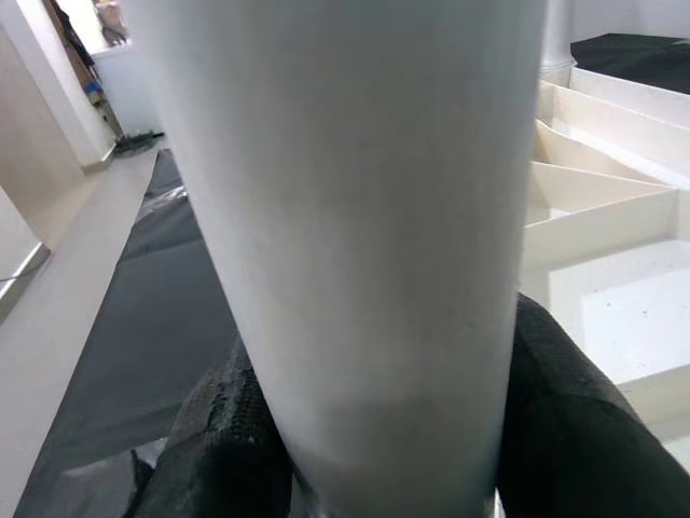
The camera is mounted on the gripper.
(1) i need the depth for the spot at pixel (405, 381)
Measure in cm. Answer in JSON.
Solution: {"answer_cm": 5.2}
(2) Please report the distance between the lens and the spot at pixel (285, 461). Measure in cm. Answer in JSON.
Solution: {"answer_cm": 6.5}
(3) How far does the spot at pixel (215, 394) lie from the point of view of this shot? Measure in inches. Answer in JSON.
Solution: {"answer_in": 2.5}
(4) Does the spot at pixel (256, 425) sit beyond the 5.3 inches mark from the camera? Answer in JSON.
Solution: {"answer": false}
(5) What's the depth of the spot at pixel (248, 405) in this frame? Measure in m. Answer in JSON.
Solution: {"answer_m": 0.063}
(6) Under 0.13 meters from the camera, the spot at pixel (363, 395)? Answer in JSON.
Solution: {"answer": true}
